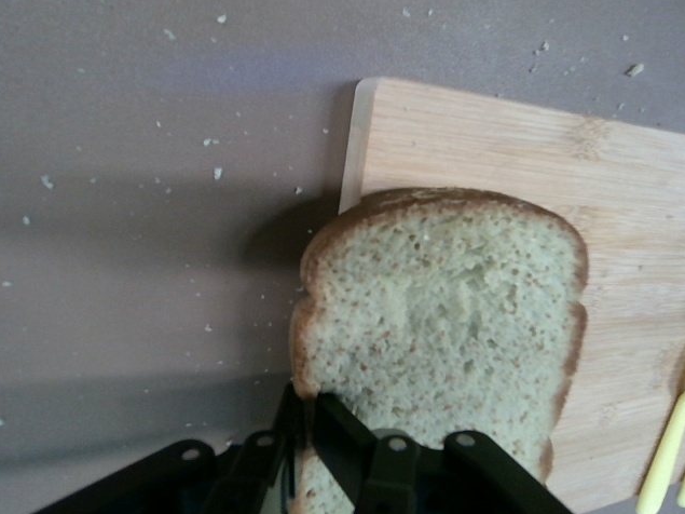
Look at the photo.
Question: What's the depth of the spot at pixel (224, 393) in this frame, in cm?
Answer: Roughly 16.3cm

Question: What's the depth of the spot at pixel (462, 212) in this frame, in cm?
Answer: Roughly 13.6cm

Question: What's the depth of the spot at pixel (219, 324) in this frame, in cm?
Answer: Roughly 15.3cm

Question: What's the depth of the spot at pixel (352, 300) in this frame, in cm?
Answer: Roughly 13.7cm

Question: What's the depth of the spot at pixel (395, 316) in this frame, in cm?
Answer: Roughly 14.2cm

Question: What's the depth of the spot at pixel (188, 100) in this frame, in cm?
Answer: Roughly 12.6cm

